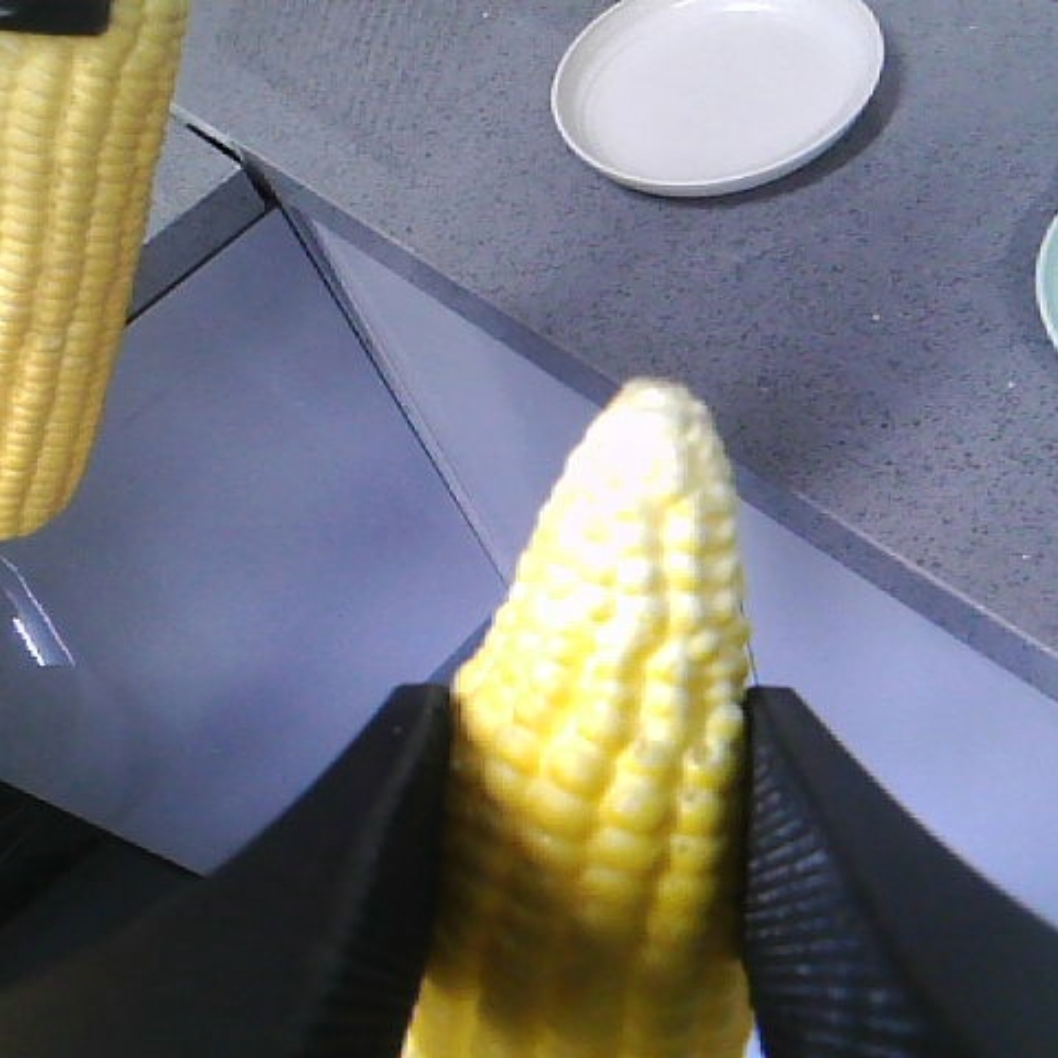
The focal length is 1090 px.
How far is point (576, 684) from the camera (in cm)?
10.5
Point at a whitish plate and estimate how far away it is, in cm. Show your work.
Location: (717, 89)
Edges: (552, 99), (871, 99)
Size in pixels = 871 - 552 = 319 px
Actual size ≈ 19.3 cm
Depth = focal length * actual size / size in pixels = 1090 * 19.3 / 319 = 65.9 cm
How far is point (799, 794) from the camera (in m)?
0.094
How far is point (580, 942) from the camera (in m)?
0.103
